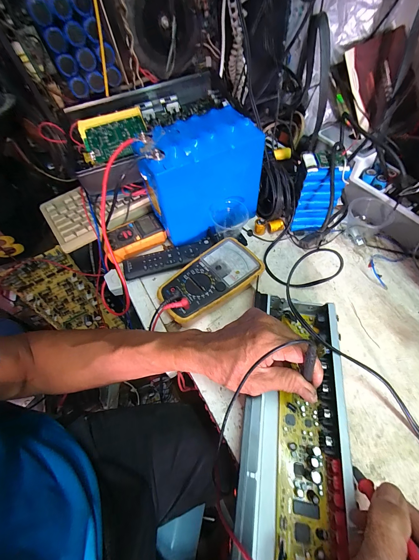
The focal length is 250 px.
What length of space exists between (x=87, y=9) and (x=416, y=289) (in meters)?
0.75

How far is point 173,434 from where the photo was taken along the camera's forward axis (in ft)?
1.51

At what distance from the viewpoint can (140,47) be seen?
507 millimetres

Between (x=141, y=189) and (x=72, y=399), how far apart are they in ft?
1.98

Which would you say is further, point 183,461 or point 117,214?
point 117,214

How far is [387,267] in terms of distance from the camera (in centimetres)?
41.9

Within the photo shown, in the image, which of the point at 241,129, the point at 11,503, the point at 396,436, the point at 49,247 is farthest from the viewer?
the point at 49,247

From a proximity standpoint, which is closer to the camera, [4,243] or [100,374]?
[100,374]

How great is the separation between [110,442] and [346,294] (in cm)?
46.7

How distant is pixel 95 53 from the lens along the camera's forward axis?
1.591 feet

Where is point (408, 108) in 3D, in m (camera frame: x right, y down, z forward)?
(0.349, -0.300, 0.436)

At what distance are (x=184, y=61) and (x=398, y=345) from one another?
733 millimetres

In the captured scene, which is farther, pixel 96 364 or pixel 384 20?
pixel 384 20

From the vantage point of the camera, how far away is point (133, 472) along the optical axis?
41.0 centimetres

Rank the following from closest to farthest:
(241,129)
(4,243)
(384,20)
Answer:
(241,129) < (384,20) < (4,243)

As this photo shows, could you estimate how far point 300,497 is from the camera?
10.32 inches

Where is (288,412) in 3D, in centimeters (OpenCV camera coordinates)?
(9.7, 16.1, 30.4)

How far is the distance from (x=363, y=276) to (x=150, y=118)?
53.2 centimetres

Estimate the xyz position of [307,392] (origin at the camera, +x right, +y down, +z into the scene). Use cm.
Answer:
(10.3, 11.8, 26.2)

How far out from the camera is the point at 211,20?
52.1cm

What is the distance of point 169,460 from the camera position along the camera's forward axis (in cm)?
43.9

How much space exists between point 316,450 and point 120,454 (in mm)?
330

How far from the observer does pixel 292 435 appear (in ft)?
0.96
